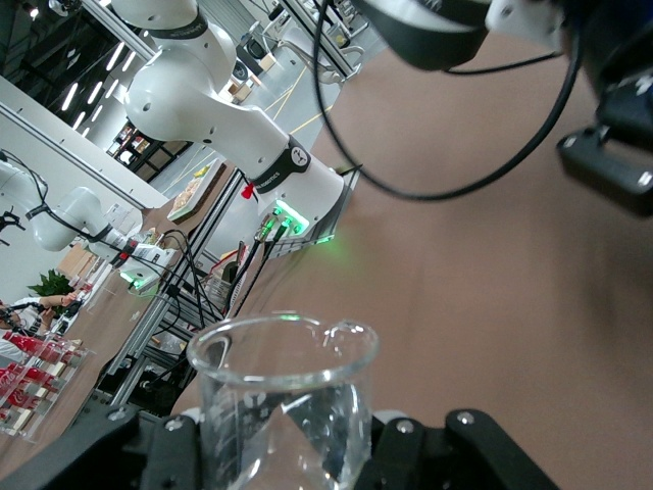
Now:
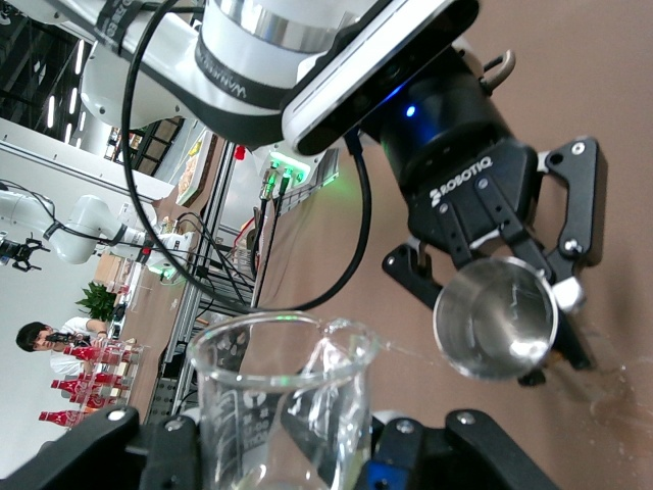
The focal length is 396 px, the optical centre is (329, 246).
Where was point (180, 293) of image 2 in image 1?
[144, 306]
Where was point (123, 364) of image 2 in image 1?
[60, 365]
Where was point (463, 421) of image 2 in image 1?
on the gripper
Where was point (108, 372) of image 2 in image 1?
[41, 368]
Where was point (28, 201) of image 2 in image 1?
[23, 177]
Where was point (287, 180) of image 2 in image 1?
[284, 228]
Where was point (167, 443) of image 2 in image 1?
on the gripper
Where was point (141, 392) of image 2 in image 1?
[70, 399]
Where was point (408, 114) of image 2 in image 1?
moved
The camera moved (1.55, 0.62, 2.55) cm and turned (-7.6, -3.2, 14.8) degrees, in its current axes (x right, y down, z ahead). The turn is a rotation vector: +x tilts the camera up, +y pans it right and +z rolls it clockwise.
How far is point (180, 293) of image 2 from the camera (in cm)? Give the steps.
Same point in image 1: (144, 306)
Lens distortion: small
Without the rotation = (144, 306) rotated by (7.6, 3.2, -14.8) degrees = (187, 293)
Disparity in x = 187 − 180 = 7 px, too small to triangulate
Depth by eye ≈ 137.8 cm
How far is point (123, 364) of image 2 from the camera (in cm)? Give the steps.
Same point in image 1: (60, 365)
Lens distortion: small
Without the rotation = (60, 365) rotated by (7.6, 3.2, -14.8) degrees = (130, 364)
Disparity in x = 130 − 123 = 7 px, too small to triangulate
Depth by eye ≈ 153.1 cm
